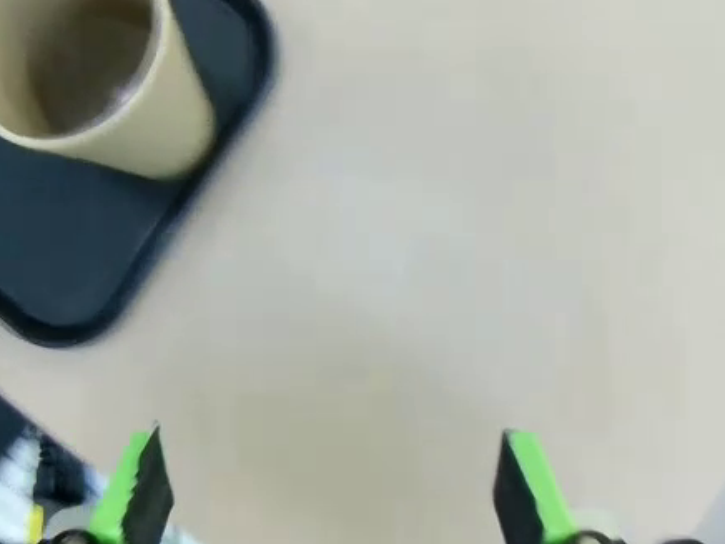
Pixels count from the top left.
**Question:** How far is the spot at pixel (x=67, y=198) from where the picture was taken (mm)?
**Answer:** About 353 millimeters.

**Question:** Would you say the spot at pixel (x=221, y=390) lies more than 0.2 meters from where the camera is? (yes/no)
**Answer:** Yes.

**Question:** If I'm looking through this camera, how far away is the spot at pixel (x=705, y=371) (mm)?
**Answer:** About 387 millimeters.

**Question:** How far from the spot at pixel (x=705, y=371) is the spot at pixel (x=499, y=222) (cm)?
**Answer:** About 19.4 centimeters.

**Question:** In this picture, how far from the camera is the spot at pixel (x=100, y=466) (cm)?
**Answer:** About 35.9 centimeters.

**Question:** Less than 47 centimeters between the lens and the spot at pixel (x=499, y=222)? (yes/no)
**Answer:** Yes.

